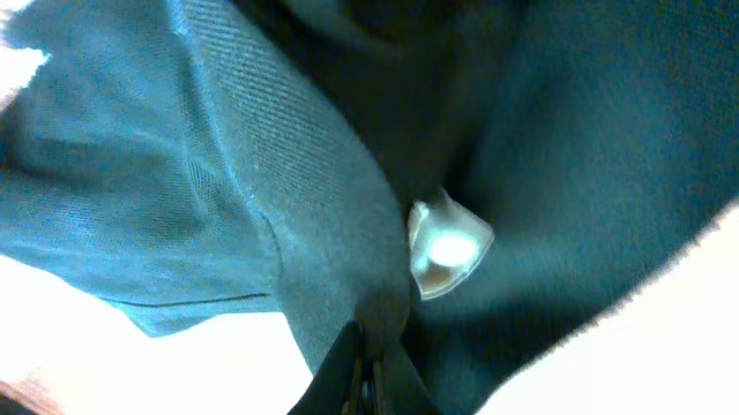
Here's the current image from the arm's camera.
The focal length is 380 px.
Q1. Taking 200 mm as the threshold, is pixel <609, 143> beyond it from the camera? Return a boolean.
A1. false

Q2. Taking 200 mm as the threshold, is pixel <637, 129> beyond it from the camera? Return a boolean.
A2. false

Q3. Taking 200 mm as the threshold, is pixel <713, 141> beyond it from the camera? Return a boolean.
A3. false

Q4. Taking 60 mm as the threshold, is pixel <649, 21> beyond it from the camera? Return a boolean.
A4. true

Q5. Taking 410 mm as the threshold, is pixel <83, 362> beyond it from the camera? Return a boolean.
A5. false

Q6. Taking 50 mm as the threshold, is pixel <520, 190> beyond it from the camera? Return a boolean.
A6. true

